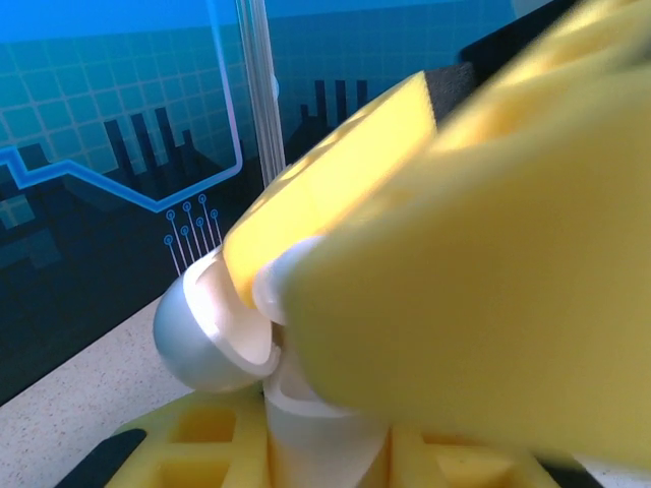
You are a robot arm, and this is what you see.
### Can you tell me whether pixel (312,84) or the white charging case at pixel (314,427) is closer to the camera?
The white charging case at pixel (314,427).

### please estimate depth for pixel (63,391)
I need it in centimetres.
~51.3 centimetres.

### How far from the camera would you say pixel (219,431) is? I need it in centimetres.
~6.8 centimetres.

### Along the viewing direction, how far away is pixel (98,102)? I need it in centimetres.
~54.0 centimetres.

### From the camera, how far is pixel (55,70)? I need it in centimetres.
~49.0 centimetres.

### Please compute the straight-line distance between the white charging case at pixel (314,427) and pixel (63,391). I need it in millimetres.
~593 millimetres.

